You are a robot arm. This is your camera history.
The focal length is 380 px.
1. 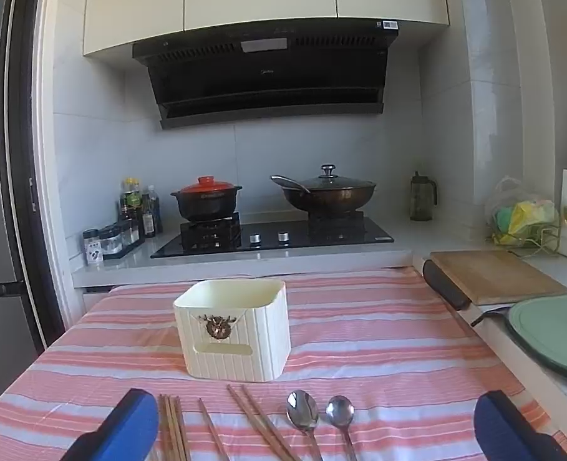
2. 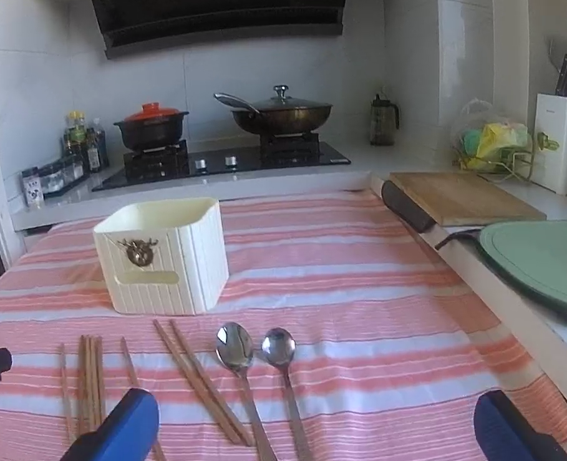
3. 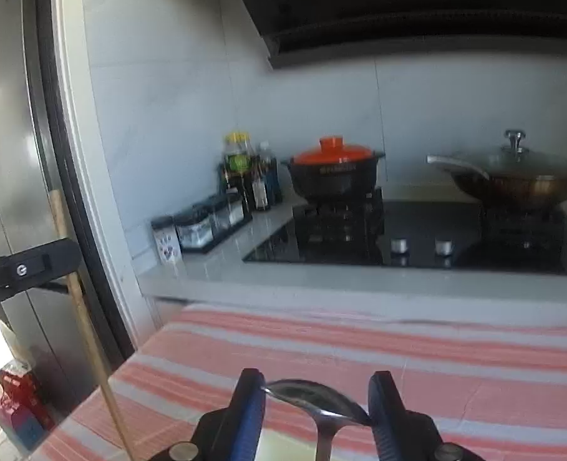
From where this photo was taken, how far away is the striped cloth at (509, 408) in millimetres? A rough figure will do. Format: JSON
{"value_mm": 379}
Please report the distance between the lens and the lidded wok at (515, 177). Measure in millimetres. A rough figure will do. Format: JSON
{"value_mm": 610}
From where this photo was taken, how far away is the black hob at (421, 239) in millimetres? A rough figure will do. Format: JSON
{"value_mm": 783}
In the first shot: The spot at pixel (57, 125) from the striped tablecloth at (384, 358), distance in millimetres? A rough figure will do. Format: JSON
{"value_mm": 1106}
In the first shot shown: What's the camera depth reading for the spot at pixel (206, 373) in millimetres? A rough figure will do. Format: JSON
{"value_mm": 570}
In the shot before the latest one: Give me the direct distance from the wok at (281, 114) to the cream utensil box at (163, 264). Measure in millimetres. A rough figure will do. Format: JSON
{"value_mm": 732}
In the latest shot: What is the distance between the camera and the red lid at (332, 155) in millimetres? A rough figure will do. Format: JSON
{"value_mm": 856}
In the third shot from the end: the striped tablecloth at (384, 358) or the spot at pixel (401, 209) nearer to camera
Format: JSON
{"value": "striped tablecloth at (384, 358)"}
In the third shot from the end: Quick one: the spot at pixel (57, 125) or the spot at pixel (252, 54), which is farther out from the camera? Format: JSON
{"value": "spot at pixel (252, 54)"}
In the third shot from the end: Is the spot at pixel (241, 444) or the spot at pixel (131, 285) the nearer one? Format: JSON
{"value": "spot at pixel (241, 444)"}
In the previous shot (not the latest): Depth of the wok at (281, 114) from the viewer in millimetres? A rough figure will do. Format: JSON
{"value_mm": 1078}
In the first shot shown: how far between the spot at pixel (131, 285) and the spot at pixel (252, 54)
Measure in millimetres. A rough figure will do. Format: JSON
{"value_mm": 892}
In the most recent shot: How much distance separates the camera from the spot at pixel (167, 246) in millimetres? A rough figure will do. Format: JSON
{"value_mm": 877}
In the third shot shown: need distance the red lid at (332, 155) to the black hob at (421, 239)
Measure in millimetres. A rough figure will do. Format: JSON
{"value_mm": 275}
